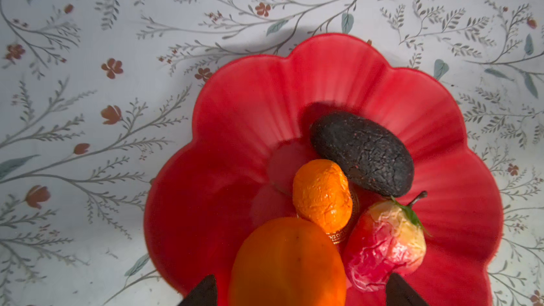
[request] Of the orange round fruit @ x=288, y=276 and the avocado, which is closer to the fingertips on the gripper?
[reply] orange round fruit
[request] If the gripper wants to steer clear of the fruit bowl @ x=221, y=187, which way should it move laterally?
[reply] right
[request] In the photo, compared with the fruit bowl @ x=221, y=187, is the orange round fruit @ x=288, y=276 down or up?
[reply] down
